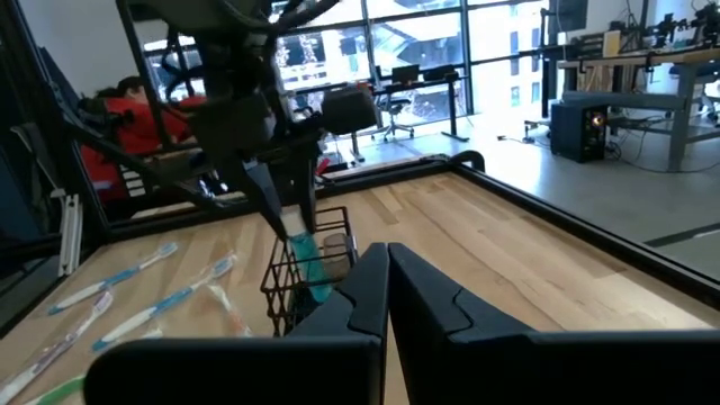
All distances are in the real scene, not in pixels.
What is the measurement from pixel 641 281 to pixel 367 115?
32.8cm

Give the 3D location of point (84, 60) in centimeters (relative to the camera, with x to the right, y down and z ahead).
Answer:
(-245.2, -124.1, 325.3)

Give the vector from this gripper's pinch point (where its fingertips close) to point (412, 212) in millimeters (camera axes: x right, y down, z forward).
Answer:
(81, 4, 511)

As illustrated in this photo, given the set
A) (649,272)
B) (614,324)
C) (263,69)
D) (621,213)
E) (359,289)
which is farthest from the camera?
(621,213)

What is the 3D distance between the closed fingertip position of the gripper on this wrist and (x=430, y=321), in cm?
4.1

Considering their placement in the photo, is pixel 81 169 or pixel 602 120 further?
pixel 602 120

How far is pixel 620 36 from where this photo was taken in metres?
2.938

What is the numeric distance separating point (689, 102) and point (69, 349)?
3.380 m

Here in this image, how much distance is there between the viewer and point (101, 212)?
690mm

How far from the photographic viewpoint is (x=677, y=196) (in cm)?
222.6

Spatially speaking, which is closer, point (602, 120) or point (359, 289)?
point (359, 289)

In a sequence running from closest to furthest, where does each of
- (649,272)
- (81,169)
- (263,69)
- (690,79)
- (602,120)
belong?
1. (263,69)
2. (649,272)
3. (81,169)
4. (690,79)
5. (602,120)

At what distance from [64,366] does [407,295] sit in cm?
45.4

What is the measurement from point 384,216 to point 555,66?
3.906 metres

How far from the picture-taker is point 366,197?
0.718 m

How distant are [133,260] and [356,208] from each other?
0.386m

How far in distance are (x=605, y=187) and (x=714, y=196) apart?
0.543 meters

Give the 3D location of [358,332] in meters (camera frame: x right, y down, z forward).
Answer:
(0.000, 0.022, 0.059)

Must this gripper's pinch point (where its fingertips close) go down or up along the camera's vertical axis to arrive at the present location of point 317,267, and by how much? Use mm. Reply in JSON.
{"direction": "down", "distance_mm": 45}

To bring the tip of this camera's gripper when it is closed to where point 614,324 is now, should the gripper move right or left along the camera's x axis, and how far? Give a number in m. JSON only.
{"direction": "right", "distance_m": 0.218}

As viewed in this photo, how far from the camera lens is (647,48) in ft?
9.730

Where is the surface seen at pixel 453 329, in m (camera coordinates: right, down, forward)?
(0.016, 0.022, 0.061)

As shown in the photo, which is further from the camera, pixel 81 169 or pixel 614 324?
pixel 81 169

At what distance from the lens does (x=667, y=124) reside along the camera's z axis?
9.049 feet

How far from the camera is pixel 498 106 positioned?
15.862 feet

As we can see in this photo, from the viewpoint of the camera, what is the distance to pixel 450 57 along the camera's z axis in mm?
4602

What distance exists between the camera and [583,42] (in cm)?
334.8
